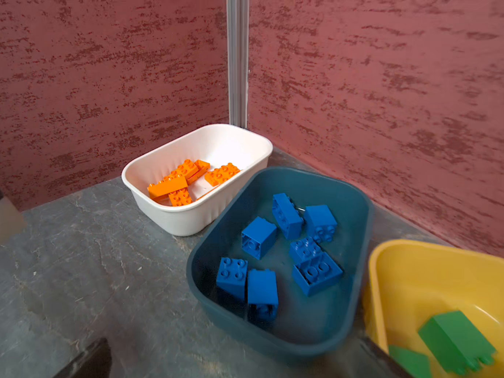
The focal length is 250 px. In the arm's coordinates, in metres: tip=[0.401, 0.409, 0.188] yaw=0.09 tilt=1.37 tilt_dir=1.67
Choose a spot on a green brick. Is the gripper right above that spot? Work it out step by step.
Green brick: at (461, 348)
Going straight down, the gripper lands: below the picture
Error right in the picture: about 0.205 m
Error up in the picture: about 0.056 m
Picture right, in the arm's axes = (cos(yaw), sin(yaw)) = (cos(0.09), sin(0.09)) = (0.996, 0.090)
Picture up, in the arm's axes = (-sin(yaw), cos(yaw)) = (-0.090, 0.996)
Move = error right * picture right + error up * picture up = 0.205 * (0.996, 0.090) + 0.056 * (-0.090, 0.996) = (0.199, 0.074) m
New position = tip + move = (0.401, 0.409) + (0.199, 0.074) = (0.600, 0.483) m
Length of the move = sqrt(0.199^2 + 0.074^2) = 0.212 m
Lined up (within 0.02 m)? 0.212 >= 0.02, so no
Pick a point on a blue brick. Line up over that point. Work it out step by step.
Blue brick: at (259, 236)
Going straight down, the gripper lands: below the picture
Error right in the picture: about 0.041 m
Error up in the picture: about 0.193 m
Picture right, in the arm's axes = (cos(yaw), sin(yaw)) = (cos(0.09), sin(0.09)) = (0.996, 0.090)
Picture up, in the arm's axes = (-sin(yaw), cos(yaw)) = (-0.090, 0.996)
Move = error right * picture right + error up * picture up = 0.041 * (0.996, 0.090) + 0.193 * (-0.090, 0.996) = (0.023, 0.196) m
New position = tip + move = (0.401, 0.409) + (0.023, 0.196) = (0.424, 0.605) m
Length of the move = sqrt(0.023^2 + 0.196^2) = 0.197 m
Lined up to begin with (within 0.02 m)? 0.197 >= 0.02, so no
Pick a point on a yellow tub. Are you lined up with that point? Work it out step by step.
Yellow tub: at (426, 278)
Going straight down, the gripper lands: below the picture
Error right in the picture: about 0.226 m
Error up in the picture: about 0.131 m
Picture right, in the arm's axes = (cos(yaw), sin(yaw)) = (cos(0.09), sin(0.09)) = (0.996, 0.090)
Picture up, in the arm's axes = (-sin(yaw), cos(yaw)) = (-0.090, 0.996)
Move = error right * picture right + error up * picture up = 0.226 * (0.996, 0.090) + 0.131 * (-0.090, 0.996) = (0.213, 0.151) m
New position = tip + move = (0.401, 0.409) + (0.213, 0.151) = (0.614, 0.560) m
Length of the move = sqrt(0.213^2 + 0.151^2) = 0.261 m
Lined up (within 0.02 m)? 0.261 >= 0.02, so no
